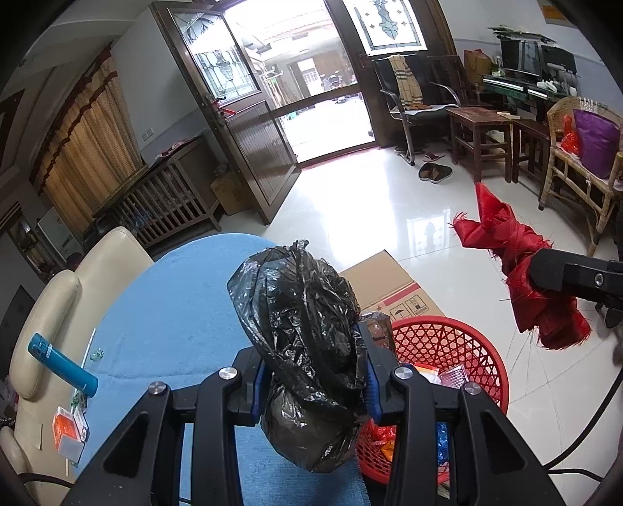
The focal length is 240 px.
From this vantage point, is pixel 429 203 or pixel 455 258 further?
pixel 429 203

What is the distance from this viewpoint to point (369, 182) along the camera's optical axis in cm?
179.8

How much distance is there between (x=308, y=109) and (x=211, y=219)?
5.135 feet

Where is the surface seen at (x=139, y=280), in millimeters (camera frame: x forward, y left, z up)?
(664, 583, -43)

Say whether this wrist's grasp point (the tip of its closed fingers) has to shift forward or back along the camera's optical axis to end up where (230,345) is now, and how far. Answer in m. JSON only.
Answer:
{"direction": "forward", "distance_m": 0.217}

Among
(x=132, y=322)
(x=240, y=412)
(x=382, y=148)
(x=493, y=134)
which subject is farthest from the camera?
(x=382, y=148)

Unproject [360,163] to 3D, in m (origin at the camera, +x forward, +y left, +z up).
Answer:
(2.110, -0.471, 0.998)

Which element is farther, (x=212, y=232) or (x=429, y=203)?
(x=212, y=232)

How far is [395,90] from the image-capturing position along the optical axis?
64.52 inches

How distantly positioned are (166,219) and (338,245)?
1.73 m

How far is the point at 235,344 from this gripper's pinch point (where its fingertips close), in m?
0.26

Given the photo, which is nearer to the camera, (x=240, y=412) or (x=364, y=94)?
(x=240, y=412)

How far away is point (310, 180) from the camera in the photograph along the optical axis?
216.7 centimetres

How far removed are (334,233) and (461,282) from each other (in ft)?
2.69

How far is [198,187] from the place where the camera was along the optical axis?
1.89 m

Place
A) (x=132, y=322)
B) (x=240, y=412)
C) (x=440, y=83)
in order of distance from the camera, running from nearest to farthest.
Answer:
(x=240, y=412) → (x=132, y=322) → (x=440, y=83)

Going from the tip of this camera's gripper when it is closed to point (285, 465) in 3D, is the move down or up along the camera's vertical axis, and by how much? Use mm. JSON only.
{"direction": "down", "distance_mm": 183}

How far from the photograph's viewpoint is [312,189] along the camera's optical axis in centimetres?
203.5

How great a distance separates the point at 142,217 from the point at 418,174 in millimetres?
2577

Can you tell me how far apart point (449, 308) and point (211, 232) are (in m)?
1.99

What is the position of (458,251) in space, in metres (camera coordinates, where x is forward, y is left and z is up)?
(1.046, -0.741, 0.082)

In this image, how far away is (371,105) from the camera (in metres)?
1.92

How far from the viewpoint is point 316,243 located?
1474 mm

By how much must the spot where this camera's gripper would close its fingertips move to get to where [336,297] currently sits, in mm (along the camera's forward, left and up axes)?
(-37, -10, 23)

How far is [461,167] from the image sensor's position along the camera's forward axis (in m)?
1.53

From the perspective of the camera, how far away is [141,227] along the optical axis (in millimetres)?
2044

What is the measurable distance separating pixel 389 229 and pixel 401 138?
1.42m
